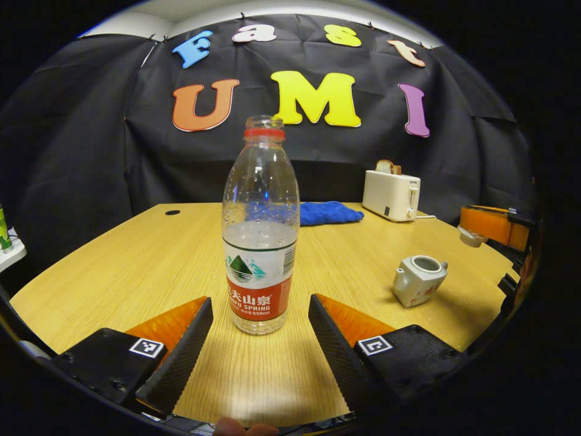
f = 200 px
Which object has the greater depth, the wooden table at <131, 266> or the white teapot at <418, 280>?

the wooden table

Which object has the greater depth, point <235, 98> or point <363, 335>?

point <235, 98>

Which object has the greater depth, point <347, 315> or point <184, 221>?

point <184, 221>

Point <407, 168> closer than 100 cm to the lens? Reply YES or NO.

YES

